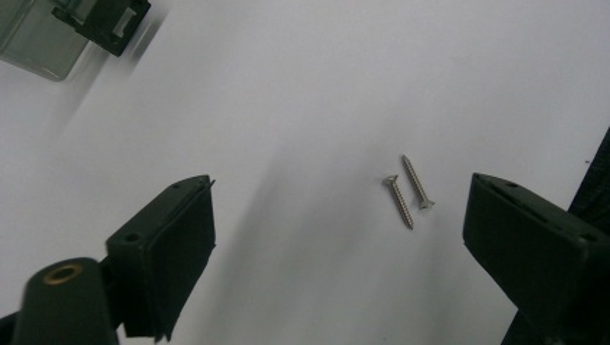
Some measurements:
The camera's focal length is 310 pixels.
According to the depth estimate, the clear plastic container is 5 inches from the camera.
